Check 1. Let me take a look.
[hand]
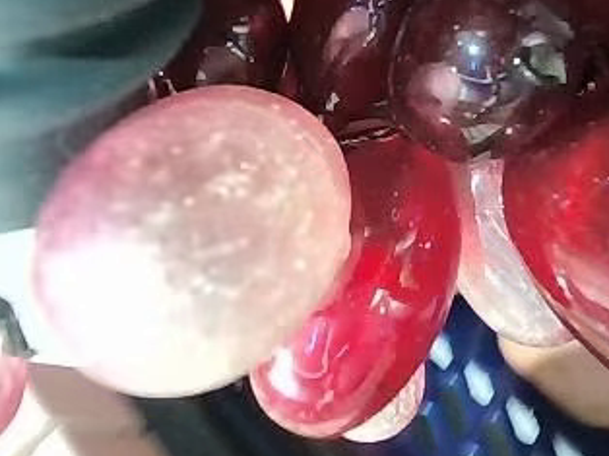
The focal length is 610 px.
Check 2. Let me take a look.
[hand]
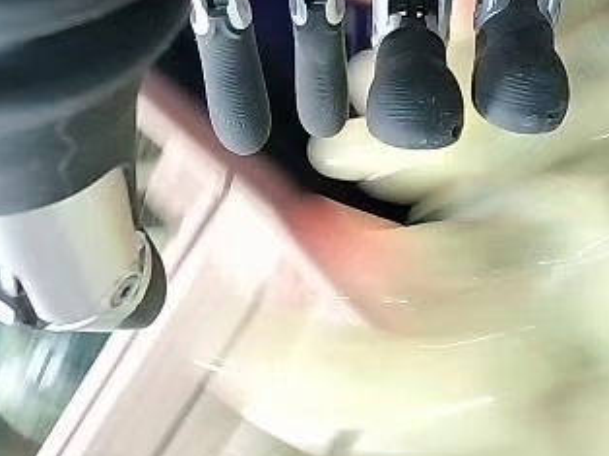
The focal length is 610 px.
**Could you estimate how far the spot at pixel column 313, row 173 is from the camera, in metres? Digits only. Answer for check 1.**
0.066

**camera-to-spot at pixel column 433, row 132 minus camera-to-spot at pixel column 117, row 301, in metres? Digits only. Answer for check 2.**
0.022

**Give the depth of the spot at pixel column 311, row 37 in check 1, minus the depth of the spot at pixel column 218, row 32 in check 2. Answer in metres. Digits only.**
-0.069

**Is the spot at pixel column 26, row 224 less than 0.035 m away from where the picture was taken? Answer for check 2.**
nope

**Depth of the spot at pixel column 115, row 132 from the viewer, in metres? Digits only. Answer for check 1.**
0.063

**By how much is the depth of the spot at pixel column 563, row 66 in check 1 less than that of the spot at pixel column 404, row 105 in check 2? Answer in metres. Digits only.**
0.053

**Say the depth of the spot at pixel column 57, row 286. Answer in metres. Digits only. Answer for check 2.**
0.085

